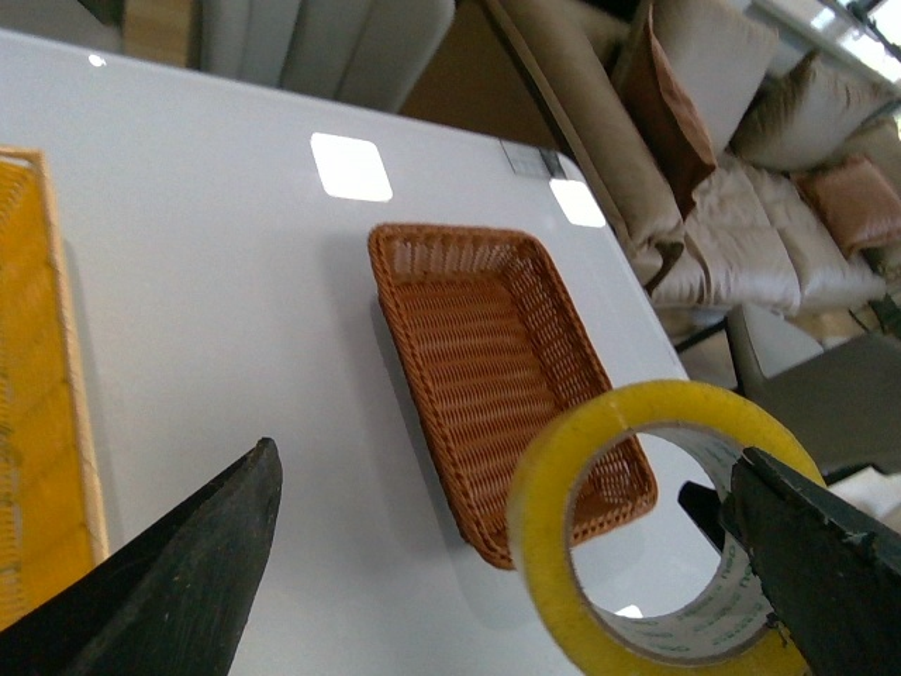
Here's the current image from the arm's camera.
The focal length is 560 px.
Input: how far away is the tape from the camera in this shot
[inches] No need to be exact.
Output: 6 inches.
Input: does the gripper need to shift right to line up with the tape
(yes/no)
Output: Yes.
